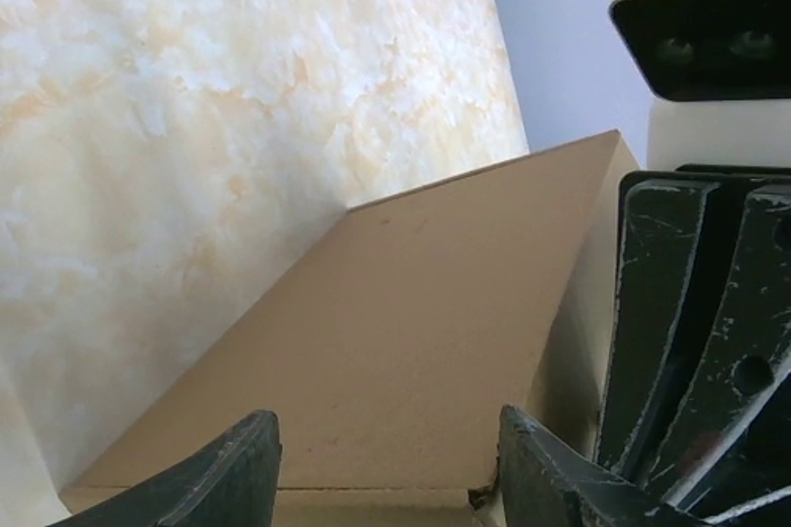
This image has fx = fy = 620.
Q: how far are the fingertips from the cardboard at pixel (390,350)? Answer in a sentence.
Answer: From the fingertips, the distance to the cardboard at pixel (390,350) comes to 0.073 m.
